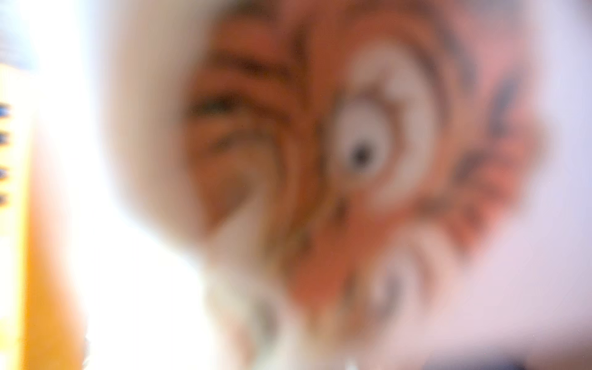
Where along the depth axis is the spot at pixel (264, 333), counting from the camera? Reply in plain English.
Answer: It's about 0.067m away.
